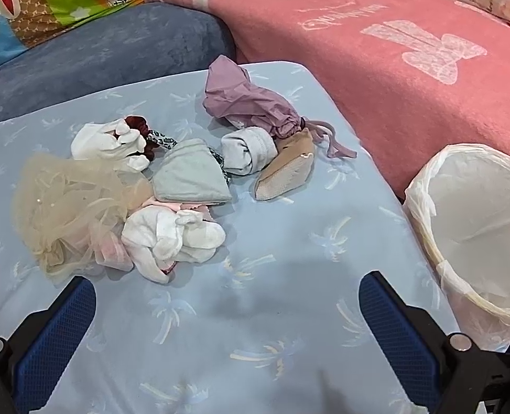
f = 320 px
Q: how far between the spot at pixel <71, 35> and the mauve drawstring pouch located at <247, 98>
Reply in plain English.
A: About 0.801 meters, straight-line.
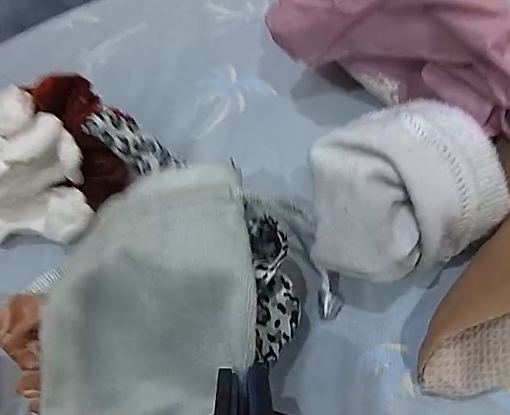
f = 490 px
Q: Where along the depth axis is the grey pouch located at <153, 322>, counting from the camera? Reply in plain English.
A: Estimated at 0.135 meters.
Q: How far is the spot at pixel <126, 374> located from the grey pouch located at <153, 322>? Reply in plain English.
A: ~0.018 meters
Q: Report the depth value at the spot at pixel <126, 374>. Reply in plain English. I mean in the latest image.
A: It's roughly 0.134 meters from the lens.
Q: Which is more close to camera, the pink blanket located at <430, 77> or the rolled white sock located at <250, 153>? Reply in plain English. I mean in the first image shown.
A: That's the rolled white sock.
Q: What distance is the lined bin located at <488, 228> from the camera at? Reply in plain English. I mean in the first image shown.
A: Depth: 0.425 meters.
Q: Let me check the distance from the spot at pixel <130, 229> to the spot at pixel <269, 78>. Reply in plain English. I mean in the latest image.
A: Around 0.122 meters, point to point.
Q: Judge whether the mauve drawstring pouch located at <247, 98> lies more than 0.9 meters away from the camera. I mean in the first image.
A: No
